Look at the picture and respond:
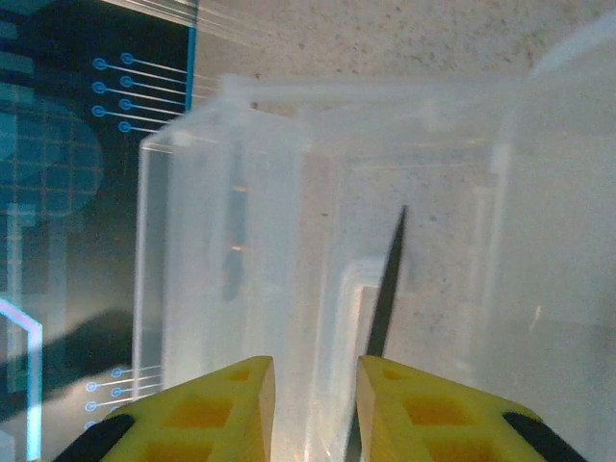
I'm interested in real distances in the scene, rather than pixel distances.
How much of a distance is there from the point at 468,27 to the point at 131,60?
603mm

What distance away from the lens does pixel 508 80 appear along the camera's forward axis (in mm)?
160

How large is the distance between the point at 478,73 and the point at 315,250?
0.161 m

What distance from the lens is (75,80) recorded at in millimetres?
580

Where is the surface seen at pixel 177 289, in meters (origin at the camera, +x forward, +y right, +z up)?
(0.145, -0.051, -0.021)

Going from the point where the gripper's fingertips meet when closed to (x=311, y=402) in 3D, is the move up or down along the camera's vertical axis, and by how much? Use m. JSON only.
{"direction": "down", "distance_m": 0.094}

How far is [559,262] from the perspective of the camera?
14.2cm

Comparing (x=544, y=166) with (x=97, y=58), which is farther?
(x=97, y=58)

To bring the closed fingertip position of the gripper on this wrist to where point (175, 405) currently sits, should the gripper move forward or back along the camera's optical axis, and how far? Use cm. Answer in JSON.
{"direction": "back", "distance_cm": 2.5}

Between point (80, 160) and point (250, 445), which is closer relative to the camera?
point (250, 445)

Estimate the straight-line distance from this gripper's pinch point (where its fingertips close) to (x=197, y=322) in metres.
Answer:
0.069

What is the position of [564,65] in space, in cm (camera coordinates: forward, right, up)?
(14.2, 9.7, 6.4)

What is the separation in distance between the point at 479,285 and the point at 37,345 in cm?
69.1

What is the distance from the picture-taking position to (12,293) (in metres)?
0.576

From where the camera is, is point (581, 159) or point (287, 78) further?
point (287, 78)

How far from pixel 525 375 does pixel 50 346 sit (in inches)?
27.62

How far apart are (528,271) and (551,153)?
0.155 ft

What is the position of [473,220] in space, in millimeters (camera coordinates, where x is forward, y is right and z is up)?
(173, 75, 6)

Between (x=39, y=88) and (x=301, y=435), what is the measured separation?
609 mm

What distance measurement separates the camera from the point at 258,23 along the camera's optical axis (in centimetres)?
39.1

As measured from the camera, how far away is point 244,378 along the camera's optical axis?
7.7 cm

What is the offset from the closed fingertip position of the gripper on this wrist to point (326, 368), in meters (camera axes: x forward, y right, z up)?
(0.177, 0.011, -0.061)

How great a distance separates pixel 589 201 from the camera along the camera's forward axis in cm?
13.4

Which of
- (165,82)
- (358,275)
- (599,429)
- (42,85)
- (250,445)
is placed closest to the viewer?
(250,445)

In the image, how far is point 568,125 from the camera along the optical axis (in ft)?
0.460

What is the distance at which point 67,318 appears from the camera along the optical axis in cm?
62.0

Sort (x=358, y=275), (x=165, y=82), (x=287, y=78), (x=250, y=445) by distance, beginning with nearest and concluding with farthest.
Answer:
(x=250, y=445) < (x=358, y=275) < (x=287, y=78) < (x=165, y=82)
